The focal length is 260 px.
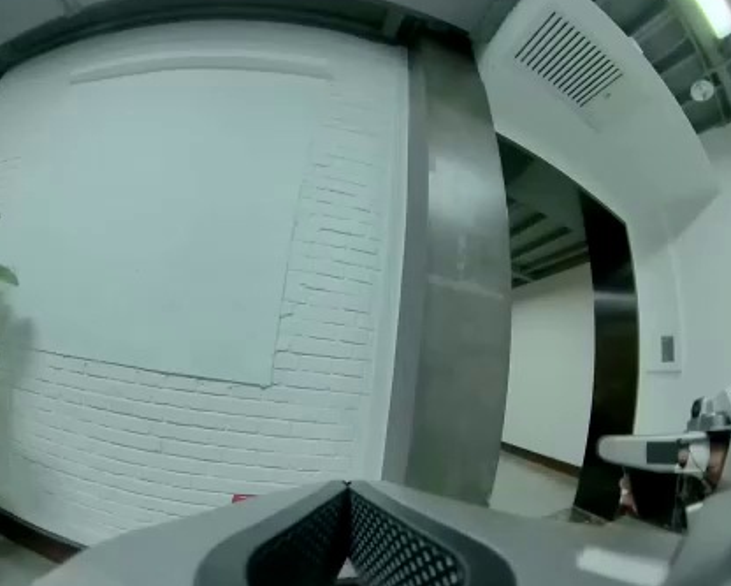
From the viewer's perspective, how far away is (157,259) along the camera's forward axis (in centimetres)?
84.0

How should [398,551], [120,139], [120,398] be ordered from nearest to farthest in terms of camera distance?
1. [398,551]
2. [120,398]
3. [120,139]

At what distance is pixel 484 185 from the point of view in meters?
1.05

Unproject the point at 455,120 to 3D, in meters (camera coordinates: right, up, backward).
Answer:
(0.412, 0.781, -1.116)

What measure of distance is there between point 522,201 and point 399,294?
191.2 cm

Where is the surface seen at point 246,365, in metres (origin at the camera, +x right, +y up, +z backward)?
(-0.421, -0.249, -0.857)

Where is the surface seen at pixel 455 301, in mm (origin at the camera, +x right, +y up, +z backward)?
(305, -25, -887)

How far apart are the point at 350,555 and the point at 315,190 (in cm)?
114.3

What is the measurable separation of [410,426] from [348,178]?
3.268 ft

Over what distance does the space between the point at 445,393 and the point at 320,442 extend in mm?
489

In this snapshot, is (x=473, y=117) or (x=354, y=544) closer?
(x=354, y=544)

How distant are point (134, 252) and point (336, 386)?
37.44 inches

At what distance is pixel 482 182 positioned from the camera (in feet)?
3.46

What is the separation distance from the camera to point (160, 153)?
36.43 inches

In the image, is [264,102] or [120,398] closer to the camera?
[120,398]

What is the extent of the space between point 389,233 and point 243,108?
0.90m

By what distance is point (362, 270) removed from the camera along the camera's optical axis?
1.05 metres

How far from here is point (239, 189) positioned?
0.98 metres

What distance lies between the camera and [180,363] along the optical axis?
0.79 m

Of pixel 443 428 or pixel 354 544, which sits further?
pixel 443 428

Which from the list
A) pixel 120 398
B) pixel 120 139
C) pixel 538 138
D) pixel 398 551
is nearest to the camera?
pixel 398 551

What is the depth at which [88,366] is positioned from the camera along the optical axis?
675mm

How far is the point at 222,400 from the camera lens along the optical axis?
0.81 m
